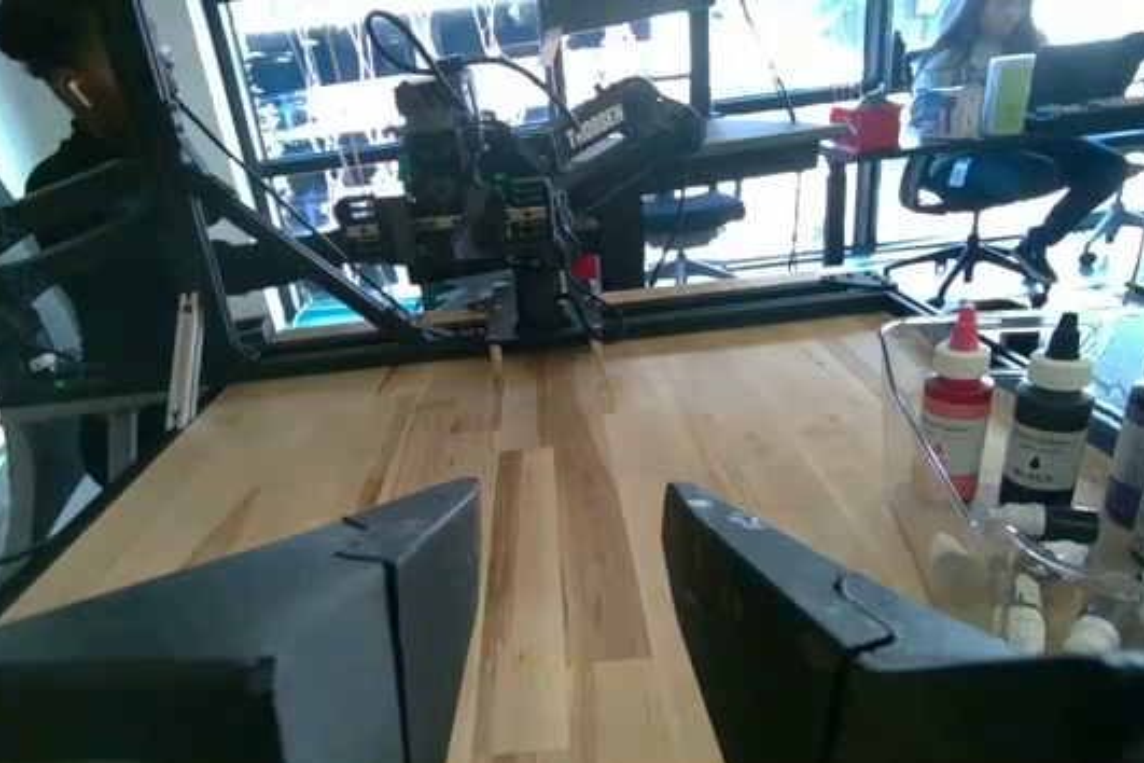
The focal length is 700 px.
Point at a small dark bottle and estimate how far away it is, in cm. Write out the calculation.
Location: (1054, 399)
Endpoints: (1036, 503), (1071, 312)
Apparent size = √((1071 - 1036)² + (503 - 312)²) = 194 px
Physical size ≈ 10.6 cm
Distance from the camera = focal length × physical size / apparent size = 700 × 10.6 / 194 = 38.2 cm
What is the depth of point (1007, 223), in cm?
305.2
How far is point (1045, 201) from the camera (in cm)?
287.4
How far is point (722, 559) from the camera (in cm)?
8.2
